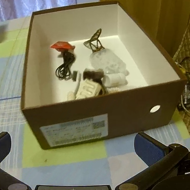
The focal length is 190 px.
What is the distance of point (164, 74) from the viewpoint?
0.33m

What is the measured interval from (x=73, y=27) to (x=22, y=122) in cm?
31.1

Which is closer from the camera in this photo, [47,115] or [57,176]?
[47,115]

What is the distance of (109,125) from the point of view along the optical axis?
0.30 metres

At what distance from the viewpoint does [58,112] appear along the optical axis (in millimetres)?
252

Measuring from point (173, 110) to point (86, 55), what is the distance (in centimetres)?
28.1

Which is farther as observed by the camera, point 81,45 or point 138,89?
point 81,45

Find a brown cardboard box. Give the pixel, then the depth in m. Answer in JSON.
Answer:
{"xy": [98, 113], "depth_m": 0.272}

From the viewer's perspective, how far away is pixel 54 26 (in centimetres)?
50.4

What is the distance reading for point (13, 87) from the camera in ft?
1.42

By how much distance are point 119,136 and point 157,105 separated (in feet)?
0.29

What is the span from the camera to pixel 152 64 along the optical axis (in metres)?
0.38

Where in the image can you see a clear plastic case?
(107, 63)

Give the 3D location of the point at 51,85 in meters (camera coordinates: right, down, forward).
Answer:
(-0.100, -0.022, 0.430)

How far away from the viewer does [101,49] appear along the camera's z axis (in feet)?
1.56

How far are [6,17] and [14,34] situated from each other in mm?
1042

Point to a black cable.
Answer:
(64,68)

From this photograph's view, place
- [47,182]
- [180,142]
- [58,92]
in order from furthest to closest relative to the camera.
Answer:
[58,92] > [180,142] > [47,182]

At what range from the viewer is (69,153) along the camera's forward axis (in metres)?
0.32

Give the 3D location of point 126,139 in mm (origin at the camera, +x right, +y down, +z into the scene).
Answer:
(58, 79, 335)
